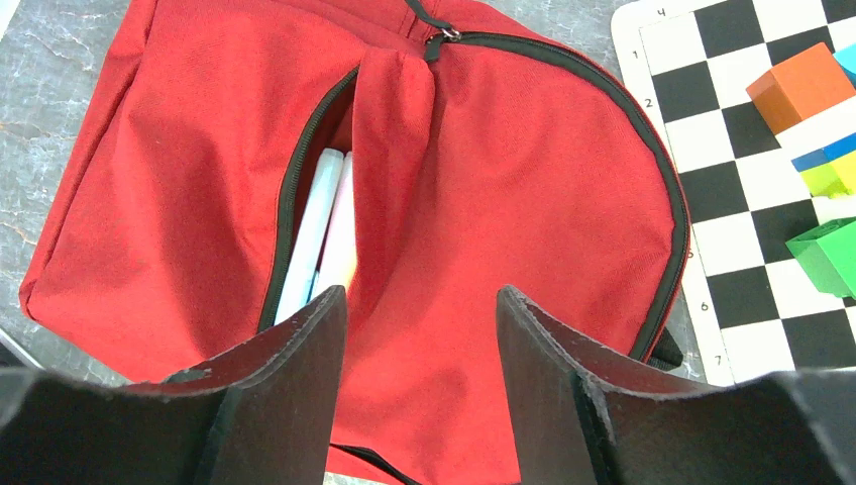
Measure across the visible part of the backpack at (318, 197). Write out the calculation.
Physical span ≈ 40.7 cm
Edges: (93, 95), (652, 348)
Span in the image = √((652 - 93)² + (348 - 95)²) = 614 px
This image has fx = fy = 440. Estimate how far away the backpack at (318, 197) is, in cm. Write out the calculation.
Distance = focal length · physical span / span in the image = 440 · 40.7 / 614 = 29.2 cm
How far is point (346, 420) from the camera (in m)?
0.276
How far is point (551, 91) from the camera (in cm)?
25.6
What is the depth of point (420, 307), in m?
0.284
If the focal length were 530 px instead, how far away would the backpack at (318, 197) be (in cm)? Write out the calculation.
Distance = focal length · physical span / span in the image = 530 · 40.7 / 614 = 35.1 cm
